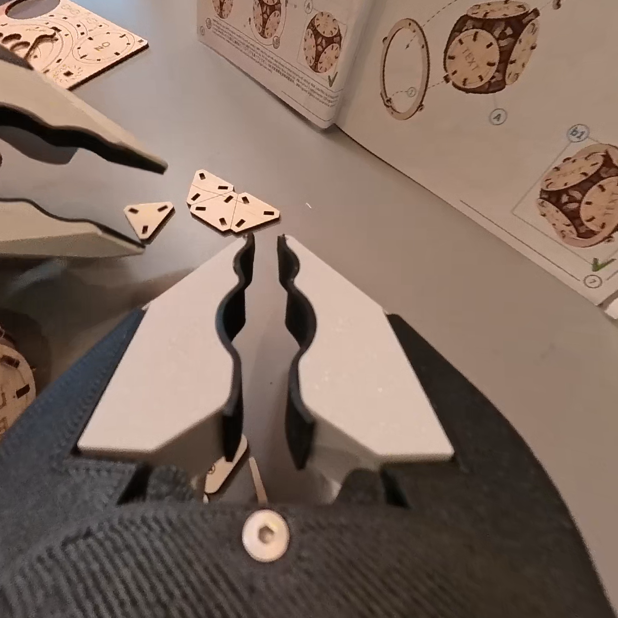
<question>How far is the point at <73, 375> located from the punched wooden sheet at <64, 39>, in meters?</question>
<answer>0.373</answer>
<question>I want to know how far the punched wooden sheet at <64, 39> is from the camera. Give it in meters.</question>
<answer>0.291</answer>
<question>How far away does the open instruction booklet at <502, 14> sit from the point where this was shot, in meters?</question>
<answer>0.168</answer>
<question>Nearer to camera: the point at <35, 222>, or the point at <488, 94>?</question>
<answer>point at <35, 222></answer>
<question>Give me the range from the camera to the point at <85, 108>. Give it in meters.</question>
<answer>0.149</answer>
<question>Depth to the point at <497, 338>, please. Give it in meters.</question>
<answer>0.188</answer>
